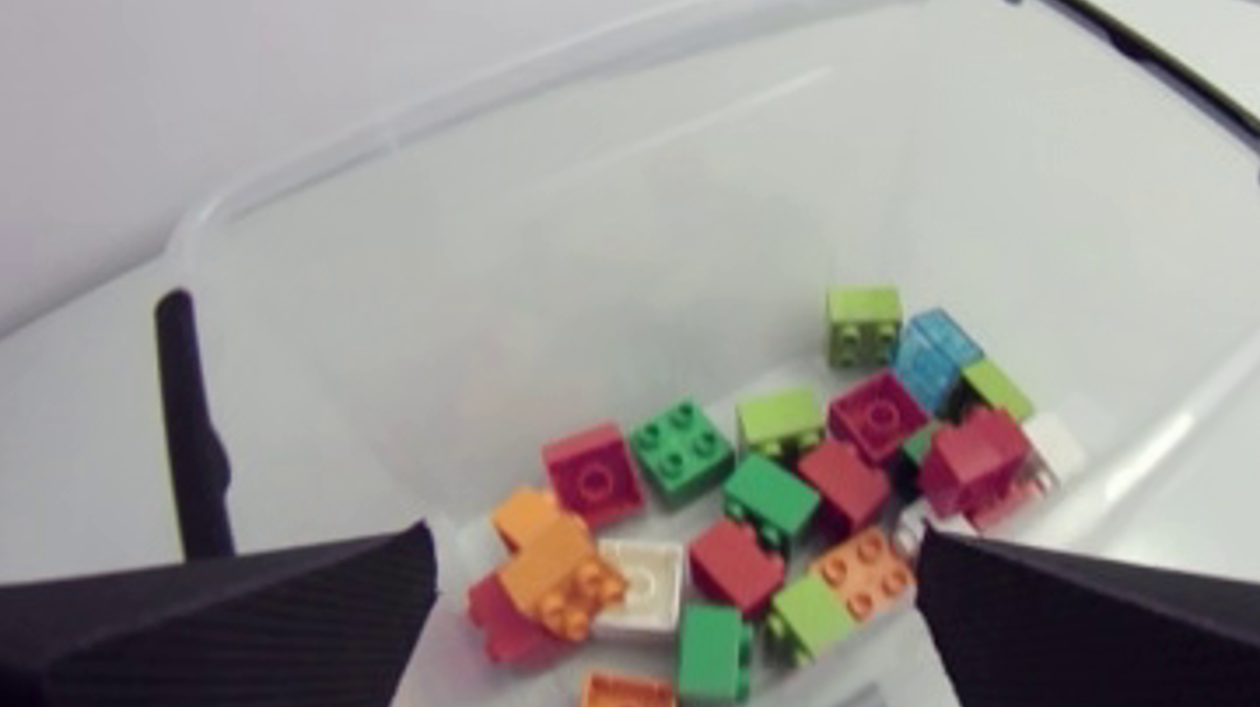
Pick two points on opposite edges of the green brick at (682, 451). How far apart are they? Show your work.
True size ≈ 3.3 cm
Opposite edges: (645, 477), (715, 430)
Size in the image = √((715 − 645)² + (477 − 430)²) = 84 px
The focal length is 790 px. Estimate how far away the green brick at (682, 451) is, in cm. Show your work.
Distance from the camera = focal length × true size ÷ size in the image = 790 × 3.3 ÷ 84 = 31.0 cm
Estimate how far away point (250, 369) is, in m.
0.176
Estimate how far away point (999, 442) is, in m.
0.252
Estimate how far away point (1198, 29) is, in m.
0.544
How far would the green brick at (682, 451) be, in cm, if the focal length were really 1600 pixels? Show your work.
Distance from the camera = focal length × true size ÷ size in the image = 1600 × 3.3 ÷ 84 = 62.9 cm
